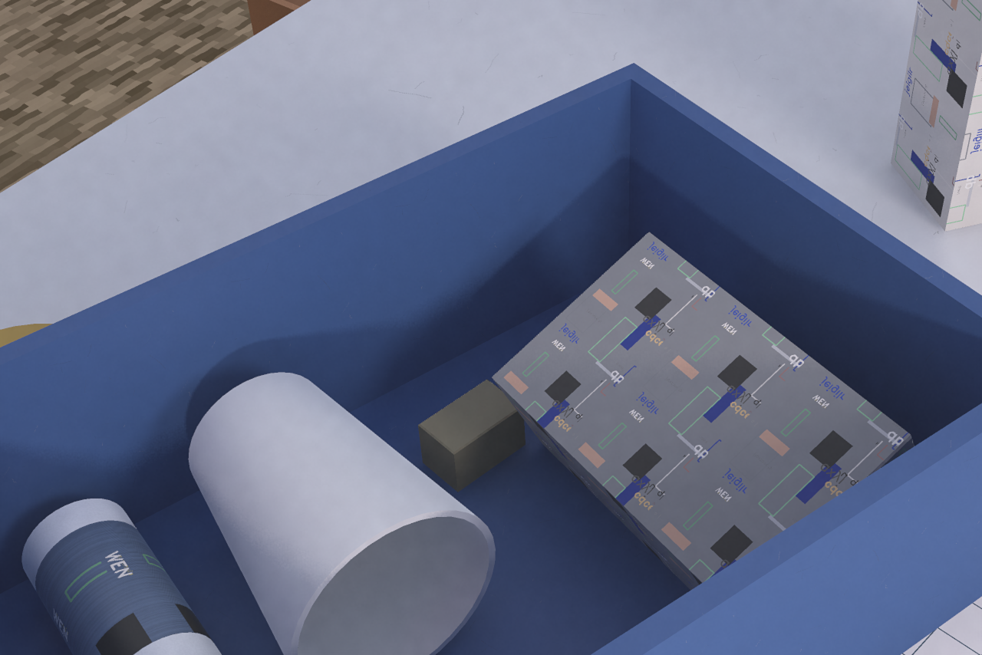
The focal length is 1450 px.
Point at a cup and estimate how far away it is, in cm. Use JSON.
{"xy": [323, 511], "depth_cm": 53.7}
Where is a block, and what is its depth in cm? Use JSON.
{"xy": [471, 435], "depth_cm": 64.3}
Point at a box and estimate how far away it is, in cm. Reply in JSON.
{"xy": [692, 413], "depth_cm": 57.7}
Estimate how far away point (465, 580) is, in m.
0.588
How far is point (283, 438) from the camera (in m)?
0.570
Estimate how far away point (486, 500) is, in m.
0.650
